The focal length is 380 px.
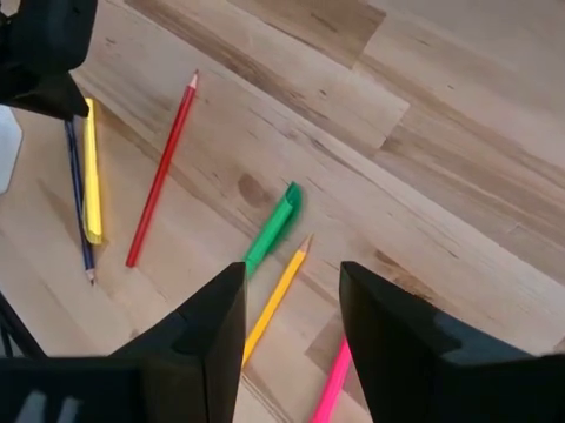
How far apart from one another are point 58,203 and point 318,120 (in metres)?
0.262

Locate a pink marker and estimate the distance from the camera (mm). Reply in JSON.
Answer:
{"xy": [331, 388], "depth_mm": 251}

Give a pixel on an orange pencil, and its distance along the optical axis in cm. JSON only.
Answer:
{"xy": [277, 293], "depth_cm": 26.9}

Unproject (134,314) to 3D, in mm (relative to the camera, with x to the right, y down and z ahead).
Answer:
(-125, 87, 314)

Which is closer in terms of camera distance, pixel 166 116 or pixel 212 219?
pixel 212 219

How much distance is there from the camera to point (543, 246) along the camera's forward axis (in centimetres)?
22.1

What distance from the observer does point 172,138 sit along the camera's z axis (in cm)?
31.1

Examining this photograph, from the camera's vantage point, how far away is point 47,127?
0.369 m

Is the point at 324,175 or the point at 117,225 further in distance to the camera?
the point at 117,225

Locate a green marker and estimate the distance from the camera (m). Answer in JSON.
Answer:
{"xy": [273, 226], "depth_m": 0.267}

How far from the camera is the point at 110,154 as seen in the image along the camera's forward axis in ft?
1.105

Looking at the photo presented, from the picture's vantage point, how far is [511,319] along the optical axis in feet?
0.734

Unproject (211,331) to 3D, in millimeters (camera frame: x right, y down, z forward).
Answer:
(-12, 21, 65)

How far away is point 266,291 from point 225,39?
200 mm

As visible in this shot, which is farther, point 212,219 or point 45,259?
point 45,259

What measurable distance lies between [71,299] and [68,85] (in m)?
0.190

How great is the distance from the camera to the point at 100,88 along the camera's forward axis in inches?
13.66

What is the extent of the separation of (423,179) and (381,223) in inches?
1.48

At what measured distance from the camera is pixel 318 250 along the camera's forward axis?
26.4cm

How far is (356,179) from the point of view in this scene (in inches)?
10.21
